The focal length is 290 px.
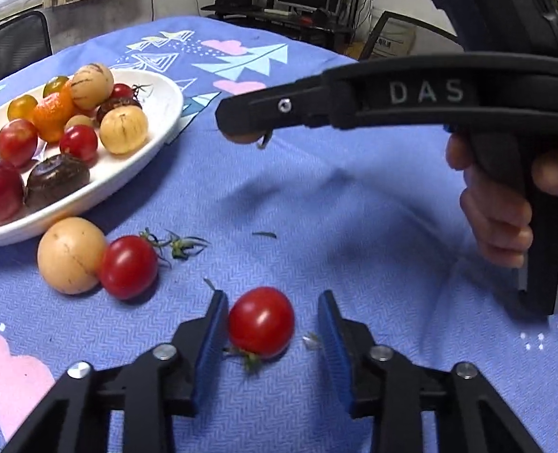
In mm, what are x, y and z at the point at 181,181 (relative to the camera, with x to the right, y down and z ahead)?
(-66, -30, 189)

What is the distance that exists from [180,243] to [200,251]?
0.039ft

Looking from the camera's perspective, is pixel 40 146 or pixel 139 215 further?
pixel 40 146

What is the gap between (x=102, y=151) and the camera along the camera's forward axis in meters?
0.195

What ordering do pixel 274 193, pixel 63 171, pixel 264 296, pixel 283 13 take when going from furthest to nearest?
1. pixel 283 13
2. pixel 274 193
3. pixel 63 171
4. pixel 264 296

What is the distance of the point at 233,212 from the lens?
6.98 inches

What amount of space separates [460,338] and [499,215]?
0.227ft

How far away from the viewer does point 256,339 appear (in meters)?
0.107

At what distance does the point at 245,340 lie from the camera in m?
0.108

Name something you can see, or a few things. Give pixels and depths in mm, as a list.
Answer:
- tabletop [367, 216]: 188 mm
- red tomato [261, 321]: 110 mm

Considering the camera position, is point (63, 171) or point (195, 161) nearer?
point (63, 171)

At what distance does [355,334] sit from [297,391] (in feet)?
0.148

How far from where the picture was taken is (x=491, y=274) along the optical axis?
160 mm

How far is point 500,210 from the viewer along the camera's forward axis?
10.1cm

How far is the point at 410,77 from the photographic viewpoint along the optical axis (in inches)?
2.51

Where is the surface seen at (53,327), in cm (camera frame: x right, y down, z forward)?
(-11.5, 5.3, 10.9)

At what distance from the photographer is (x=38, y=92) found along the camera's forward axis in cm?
22.3

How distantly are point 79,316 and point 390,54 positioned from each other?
1.590 m
